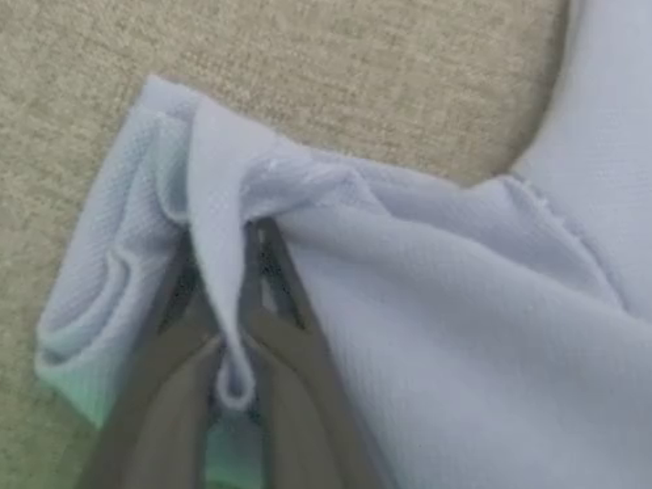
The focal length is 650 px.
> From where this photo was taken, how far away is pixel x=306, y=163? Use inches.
3.8 inches
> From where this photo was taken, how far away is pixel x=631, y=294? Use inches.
4.7 inches
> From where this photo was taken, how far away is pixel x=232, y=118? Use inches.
3.8 inches
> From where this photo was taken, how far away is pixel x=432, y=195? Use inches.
4.2 inches
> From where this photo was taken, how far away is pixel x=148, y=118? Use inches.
3.6 inches
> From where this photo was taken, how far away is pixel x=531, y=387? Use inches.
4.2 inches
